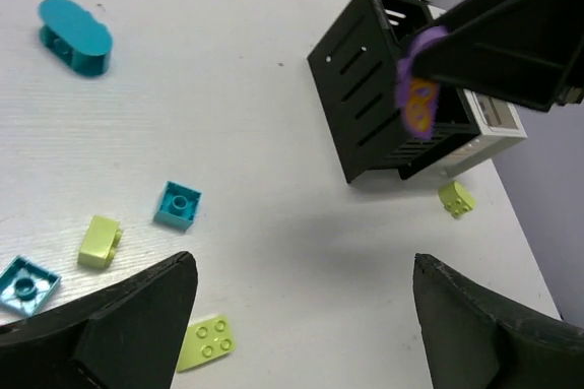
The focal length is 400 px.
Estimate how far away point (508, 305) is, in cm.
9.4
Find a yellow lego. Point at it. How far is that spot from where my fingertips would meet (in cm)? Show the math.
Where the fingertips would meet: pixel (303, 262), depth: about 14.9 cm
Yellow lego: pixel (98, 248), depth: about 29.8 cm
Forward = object depth - fingertip depth = 29.8 - 14.9 = 14.9 cm
Right of the fingertips: about -16.0 cm
Down from the fingertips: about 0.7 cm
Straight-line distance = sqrt(forward^2 + right^2 + down^2) = sqrt(14.9^2 + (-16.0)^2 + 0.7^2) = 21.9 cm
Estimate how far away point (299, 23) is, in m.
0.558
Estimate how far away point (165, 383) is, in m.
0.121
